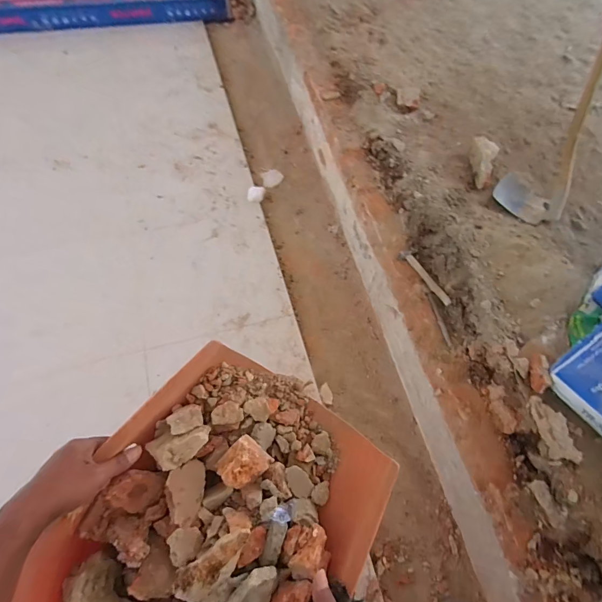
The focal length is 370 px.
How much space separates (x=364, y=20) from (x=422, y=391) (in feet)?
7.094

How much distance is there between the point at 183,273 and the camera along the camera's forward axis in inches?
65.10

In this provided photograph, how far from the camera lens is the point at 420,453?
4.098 ft

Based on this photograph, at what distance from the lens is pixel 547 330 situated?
45.49 inches

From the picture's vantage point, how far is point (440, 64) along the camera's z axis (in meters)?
2.016

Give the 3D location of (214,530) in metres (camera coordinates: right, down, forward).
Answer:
(-0.108, 0.291, 0.459)

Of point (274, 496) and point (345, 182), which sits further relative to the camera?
point (345, 182)

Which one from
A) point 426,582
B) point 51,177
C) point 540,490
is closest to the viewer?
point 540,490

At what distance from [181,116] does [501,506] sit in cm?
227.7

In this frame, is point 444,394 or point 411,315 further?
point 411,315

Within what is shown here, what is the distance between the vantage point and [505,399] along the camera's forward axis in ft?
3.493

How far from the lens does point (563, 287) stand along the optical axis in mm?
1248

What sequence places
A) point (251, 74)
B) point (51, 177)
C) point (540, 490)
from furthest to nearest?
point (251, 74) → point (51, 177) → point (540, 490)

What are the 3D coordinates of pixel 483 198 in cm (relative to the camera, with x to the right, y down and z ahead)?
(75.3, -41.6, 150.1)

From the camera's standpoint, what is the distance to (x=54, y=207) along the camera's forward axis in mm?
1893

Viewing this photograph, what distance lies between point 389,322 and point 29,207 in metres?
1.780

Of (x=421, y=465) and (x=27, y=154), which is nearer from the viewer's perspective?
(x=421, y=465)

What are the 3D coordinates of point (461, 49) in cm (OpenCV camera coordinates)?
(90.5, -140.1, 211.9)

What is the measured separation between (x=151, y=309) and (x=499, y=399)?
132.3 centimetres

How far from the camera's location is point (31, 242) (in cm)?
187.7

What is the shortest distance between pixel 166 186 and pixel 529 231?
1.640 metres

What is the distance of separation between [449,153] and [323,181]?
24.73 inches

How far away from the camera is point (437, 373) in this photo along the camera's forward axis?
3.884ft
